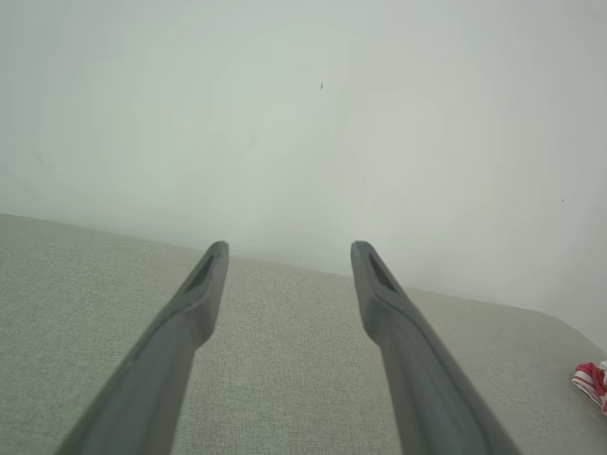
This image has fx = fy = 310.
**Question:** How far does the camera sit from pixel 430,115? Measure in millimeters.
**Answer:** I'd estimate 516 mm.

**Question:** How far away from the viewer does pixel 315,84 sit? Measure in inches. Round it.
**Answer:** About 18 in.

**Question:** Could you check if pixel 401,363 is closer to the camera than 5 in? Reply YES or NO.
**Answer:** YES

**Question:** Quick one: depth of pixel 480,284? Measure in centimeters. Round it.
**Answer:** About 71 cm.

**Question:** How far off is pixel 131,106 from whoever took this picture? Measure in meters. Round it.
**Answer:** It's roughly 0.43 m from the lens.

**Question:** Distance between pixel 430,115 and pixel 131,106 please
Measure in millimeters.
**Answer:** ~469 mm

